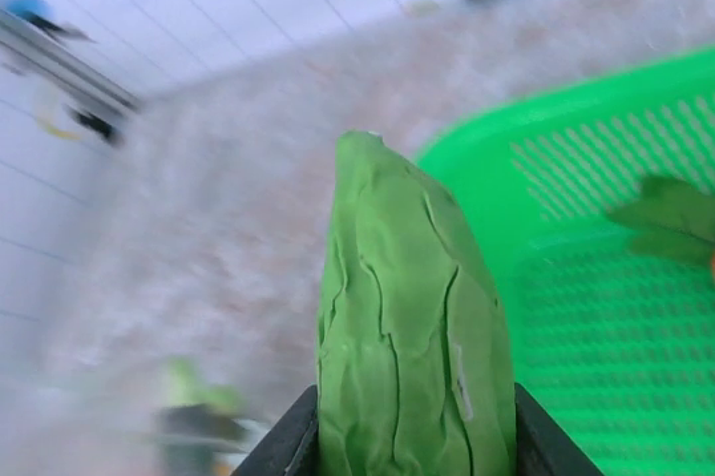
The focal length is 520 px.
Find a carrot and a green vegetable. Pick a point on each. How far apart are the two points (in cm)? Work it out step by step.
Carrot: pixel (686, 225), depth ≈ 25.4 cm
Green vegetable: pixel (417, 420), depth ≈ 7.5 cm
Gap in the image plane ≈ 13.9 cm
Depth gap = 25.4 − 7.5 = 17.9 cm
Straight-line distance = √(gap in the image plane² + depth gap²) = √(13.9² + 17.9²) = 22.7 cm
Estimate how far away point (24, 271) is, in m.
0.664
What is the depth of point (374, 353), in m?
0.079
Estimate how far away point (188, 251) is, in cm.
52.5
